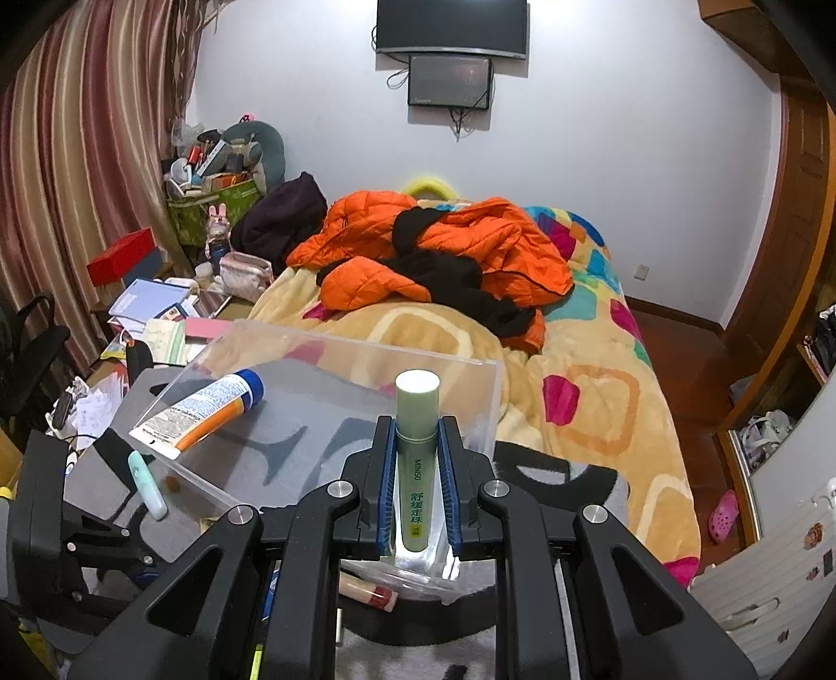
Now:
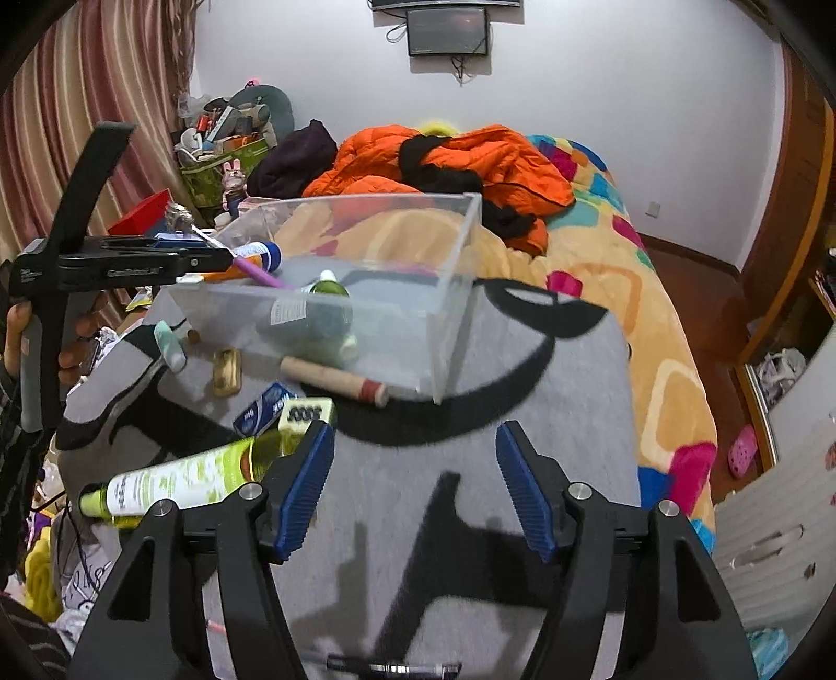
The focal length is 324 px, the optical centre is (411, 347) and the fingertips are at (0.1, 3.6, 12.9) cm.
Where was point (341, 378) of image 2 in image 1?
[352, 587]
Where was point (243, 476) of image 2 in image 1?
out of view
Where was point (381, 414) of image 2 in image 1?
[388, 615]
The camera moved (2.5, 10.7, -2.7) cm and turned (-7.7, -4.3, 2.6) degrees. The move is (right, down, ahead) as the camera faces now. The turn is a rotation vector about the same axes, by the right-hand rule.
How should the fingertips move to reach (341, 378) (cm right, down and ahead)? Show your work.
Same point in image 1: (352, 587)
Lens distortion: too large to triangulate
Depth by eye ≈ 20.8 cm
Right of the camera = (x − centre x) × depth / focal length = (341 − 411) × 20.8 / 324 = -4.5 cm
Down from the camera = (y − centre y) × depth / focal length = (378 − 347) × 20.8 / 324 = 2.0 cm
From the fingertips = (right, down, depth) − fingertips = (-4.5, 2.0, 20.8) − (0.1, 3.6, 12.9) = (-4.6, -1.6, 7.9) cm
Is that point where the fingertips would close? no
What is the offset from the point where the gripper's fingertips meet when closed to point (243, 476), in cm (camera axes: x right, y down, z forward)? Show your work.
Same point in image 1: out of view, so can't triangulate
Depth by eye ≈ 14.1 cm
Right of the camera ≈ -8.7 cm
Down from the camera ≈ 6.7 cm
From the fingertips = (right, down, depth) − fingertips = (-8.7, 6.7, 14.1) − (0.1, 3.6, 12.9) = (-8.8, 3.1, 1.2) cm
Is that point where the fingertips would close? no
